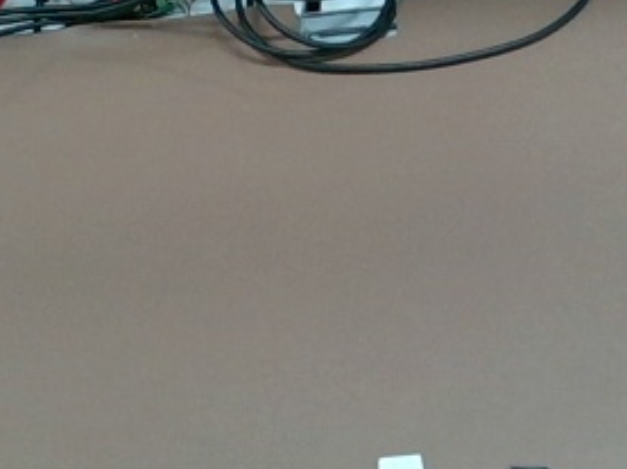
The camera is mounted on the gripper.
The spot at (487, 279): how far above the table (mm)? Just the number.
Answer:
0
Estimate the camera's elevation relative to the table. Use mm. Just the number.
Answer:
487
